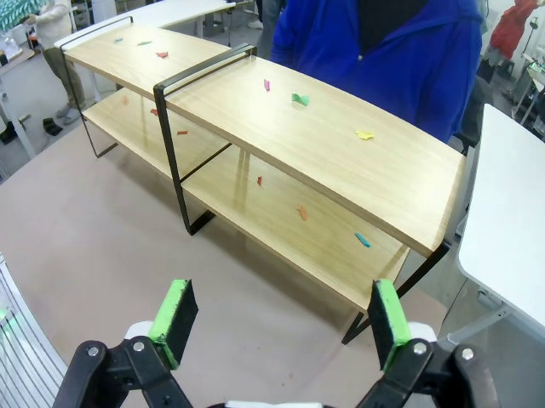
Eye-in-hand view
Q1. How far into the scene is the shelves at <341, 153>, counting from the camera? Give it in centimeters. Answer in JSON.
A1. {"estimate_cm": 35.5}

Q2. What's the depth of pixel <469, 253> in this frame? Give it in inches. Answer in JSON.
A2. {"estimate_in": 28.1}

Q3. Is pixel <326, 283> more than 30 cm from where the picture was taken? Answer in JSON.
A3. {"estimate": true}

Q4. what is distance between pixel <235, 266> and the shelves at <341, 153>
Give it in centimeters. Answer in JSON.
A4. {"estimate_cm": 36.5}

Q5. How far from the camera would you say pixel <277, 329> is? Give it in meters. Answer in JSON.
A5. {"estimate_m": 0.552}

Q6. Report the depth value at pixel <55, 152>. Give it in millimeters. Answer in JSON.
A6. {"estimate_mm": 798}

